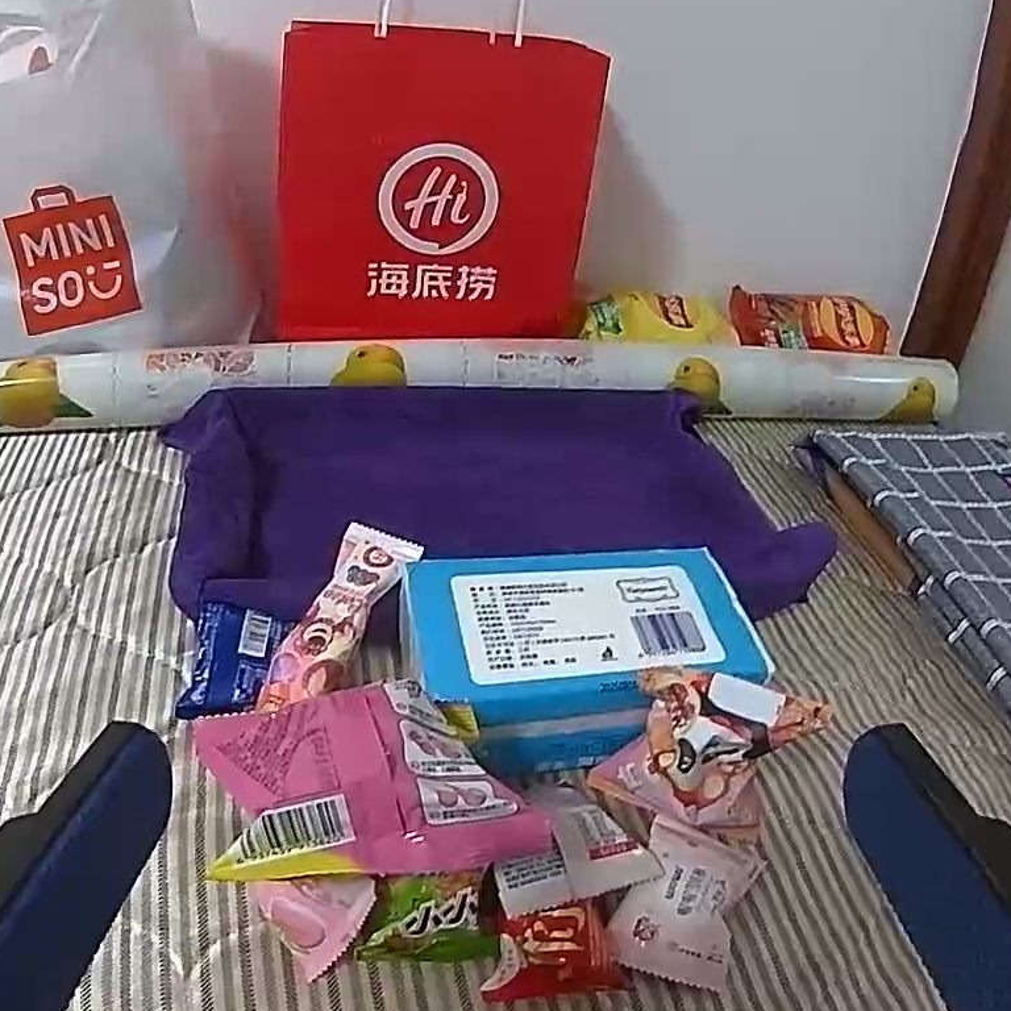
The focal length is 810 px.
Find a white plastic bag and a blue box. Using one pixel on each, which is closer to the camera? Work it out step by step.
White plastic bag: pixel (50, 123), depth ~ 40.9 cm
Blue box: pixel (540, 640), depth ~ 34.1 cm
Compare the depths: 34.1 < 40.9
Closer to the camera: blue box
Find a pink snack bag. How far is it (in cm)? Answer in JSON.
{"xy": [358, 782], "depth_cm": 22.6}
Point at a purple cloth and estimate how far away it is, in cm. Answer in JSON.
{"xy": [467, 473], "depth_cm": 53.7}
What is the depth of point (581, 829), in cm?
29.6
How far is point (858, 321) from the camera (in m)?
0.750
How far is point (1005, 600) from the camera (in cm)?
45.0
